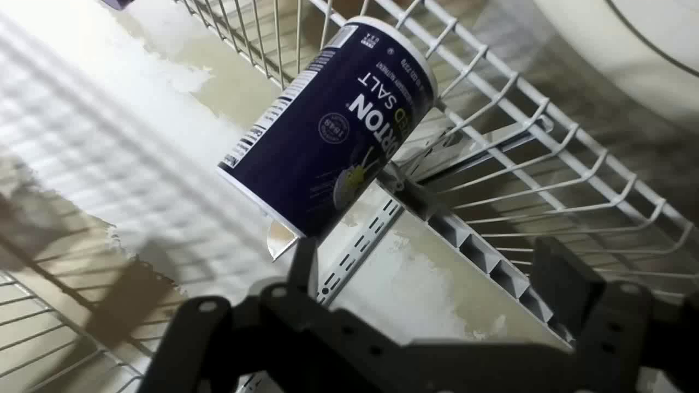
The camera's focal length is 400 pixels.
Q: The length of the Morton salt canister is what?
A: 13.6 cm
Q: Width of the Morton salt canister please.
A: 7.8 cm
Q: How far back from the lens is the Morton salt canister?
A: 23.0 cm
